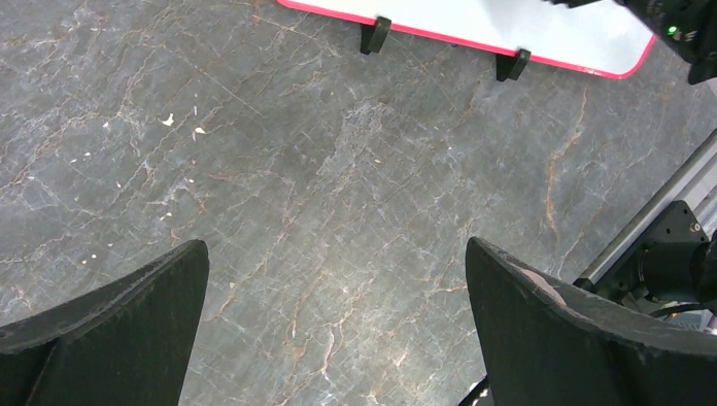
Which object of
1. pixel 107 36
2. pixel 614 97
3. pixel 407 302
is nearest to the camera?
pixel 107 36

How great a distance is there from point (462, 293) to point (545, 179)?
159mm

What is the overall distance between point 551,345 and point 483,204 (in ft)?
1.212

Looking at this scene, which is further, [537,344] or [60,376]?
[537,344]

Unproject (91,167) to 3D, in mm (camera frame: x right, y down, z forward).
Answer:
(-203, -27, 328)

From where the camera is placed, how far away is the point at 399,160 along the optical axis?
0.422m

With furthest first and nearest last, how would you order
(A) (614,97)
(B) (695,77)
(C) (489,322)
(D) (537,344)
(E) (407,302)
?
(A) (614,97)
(E) (407,302)
(B) (695,77)
(C) (489,322)
(D) (537,344)

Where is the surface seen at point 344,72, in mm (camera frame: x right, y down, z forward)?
(-13, -122, 413)

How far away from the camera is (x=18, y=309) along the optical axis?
0.301 metres

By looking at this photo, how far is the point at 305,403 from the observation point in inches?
14.35

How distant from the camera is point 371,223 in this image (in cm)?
40.4

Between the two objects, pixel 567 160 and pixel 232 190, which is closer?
pixel 232 190

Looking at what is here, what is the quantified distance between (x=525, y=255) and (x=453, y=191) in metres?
0.103

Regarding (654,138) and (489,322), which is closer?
(489,322)

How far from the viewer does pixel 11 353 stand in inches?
2.33

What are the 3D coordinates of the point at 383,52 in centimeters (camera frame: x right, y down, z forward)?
(2.4, -14.7, 43.0)

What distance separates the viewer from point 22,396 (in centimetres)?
6.0

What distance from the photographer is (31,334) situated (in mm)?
72

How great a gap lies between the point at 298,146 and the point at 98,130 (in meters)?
0.158

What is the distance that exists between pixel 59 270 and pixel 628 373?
356mm

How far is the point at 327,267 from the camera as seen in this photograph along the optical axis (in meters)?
0.385

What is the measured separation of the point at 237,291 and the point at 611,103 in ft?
1.550

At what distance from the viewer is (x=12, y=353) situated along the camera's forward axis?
2.33 inches
